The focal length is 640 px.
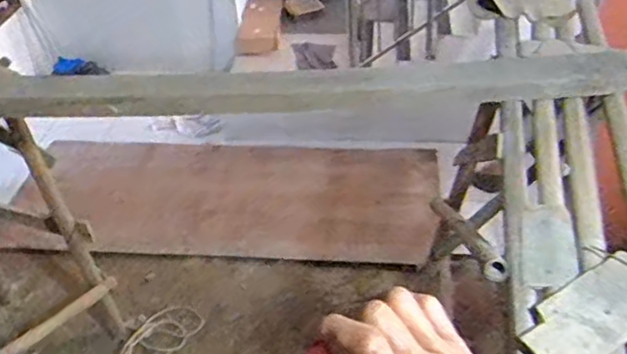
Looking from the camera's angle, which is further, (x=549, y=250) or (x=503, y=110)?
(x=503, y=110)

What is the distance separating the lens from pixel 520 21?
188.6 centimetres

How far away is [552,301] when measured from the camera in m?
1.10

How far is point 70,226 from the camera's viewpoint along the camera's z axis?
2646 millimetres

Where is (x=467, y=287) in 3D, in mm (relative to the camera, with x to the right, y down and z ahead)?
(659, 473, 2703)

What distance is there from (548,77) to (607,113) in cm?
18.8

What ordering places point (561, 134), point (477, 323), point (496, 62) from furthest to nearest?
point (477, 323) → point (496, 62) → point (561, 134)

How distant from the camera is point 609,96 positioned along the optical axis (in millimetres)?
1616

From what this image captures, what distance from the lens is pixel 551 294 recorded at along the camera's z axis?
1115 mm

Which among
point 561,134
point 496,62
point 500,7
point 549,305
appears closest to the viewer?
point 549,305

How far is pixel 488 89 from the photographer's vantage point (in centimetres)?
163.3

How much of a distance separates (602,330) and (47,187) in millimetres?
2127

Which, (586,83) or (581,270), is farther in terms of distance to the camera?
(586,83)

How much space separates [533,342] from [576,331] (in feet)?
0.25

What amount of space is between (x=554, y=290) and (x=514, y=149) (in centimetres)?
45.7

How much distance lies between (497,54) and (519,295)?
0.83m

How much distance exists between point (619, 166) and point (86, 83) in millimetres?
1305

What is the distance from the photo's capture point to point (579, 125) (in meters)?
1.54

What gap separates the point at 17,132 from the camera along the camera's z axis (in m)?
2.42

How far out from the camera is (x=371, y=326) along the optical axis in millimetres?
313

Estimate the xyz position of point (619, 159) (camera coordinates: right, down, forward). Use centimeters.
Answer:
(70.7, -4.1, 143.4)

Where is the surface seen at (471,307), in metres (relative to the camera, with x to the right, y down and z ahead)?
(0.682, 0.562, 2.724)

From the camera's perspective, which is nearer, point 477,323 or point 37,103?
point 37,103
